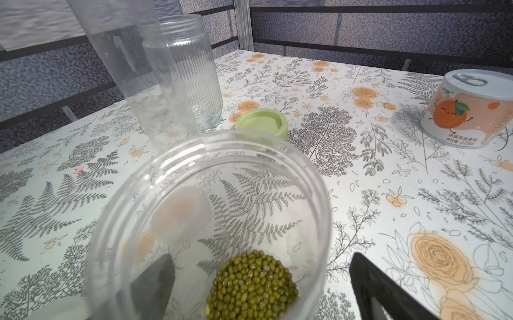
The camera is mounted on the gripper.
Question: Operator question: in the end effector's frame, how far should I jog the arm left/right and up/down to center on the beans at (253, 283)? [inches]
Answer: left by 0.2 in, down by 1.6 in

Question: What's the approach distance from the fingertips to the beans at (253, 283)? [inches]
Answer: 0.5 in

